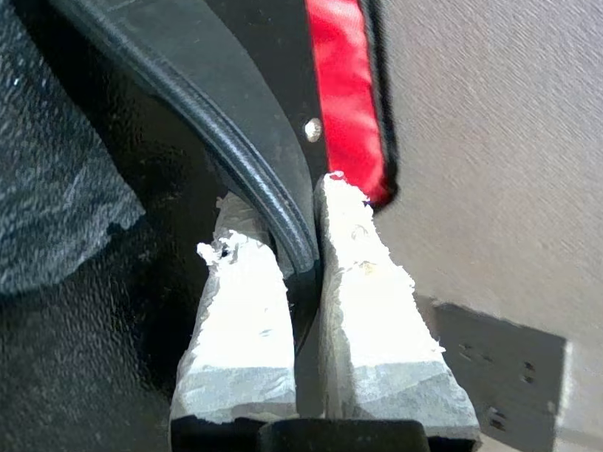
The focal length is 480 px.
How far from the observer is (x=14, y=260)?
10.5cm

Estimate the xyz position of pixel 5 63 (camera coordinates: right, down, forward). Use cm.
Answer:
(-6.4, -3.5, 9.6)

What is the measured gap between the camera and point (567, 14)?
0.717 feet

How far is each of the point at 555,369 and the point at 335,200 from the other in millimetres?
327

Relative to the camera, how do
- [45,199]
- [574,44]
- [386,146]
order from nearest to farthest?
1. [45,199]
2. [574,44]
3. [386,146]

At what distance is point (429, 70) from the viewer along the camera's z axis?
26.3 cm

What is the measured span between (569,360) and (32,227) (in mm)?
368

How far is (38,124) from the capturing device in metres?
0.10

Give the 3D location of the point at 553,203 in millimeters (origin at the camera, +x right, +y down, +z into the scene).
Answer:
(140, -13, 281)

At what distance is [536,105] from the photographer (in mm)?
250

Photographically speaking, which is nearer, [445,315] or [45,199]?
[45,199]

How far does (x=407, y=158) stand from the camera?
30.7 centimetres

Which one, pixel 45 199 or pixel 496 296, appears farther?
pixel 496 296

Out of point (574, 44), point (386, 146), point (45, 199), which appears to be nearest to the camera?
point (45, 199)

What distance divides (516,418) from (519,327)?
0.390 feet

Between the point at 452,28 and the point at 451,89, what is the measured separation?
0.03 metres

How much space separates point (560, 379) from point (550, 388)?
1.5cm

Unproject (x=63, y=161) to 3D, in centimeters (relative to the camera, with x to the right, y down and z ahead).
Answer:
(-5.7, -1.5, 10.9)

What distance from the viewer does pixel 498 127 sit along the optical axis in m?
0.27

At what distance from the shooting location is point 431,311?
39.1 cm

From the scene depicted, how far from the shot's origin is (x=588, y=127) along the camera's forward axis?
0.809 feet

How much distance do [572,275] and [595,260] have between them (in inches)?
0.72
